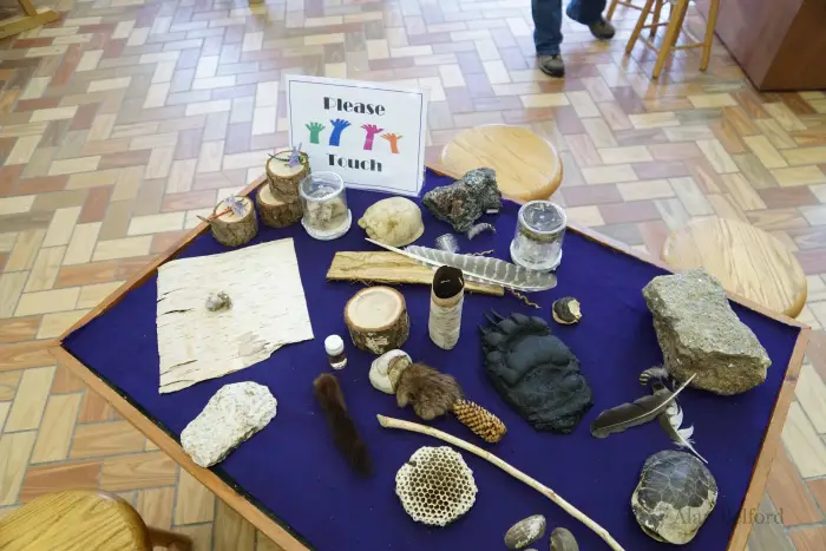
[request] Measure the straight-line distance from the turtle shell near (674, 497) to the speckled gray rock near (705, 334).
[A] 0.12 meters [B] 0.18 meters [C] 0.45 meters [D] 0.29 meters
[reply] D
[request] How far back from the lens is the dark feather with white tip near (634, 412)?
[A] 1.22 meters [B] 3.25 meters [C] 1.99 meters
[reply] A
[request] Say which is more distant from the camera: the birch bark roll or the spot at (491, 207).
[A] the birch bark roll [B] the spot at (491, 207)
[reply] B
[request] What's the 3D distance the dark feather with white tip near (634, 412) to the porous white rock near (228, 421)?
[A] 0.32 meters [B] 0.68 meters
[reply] B
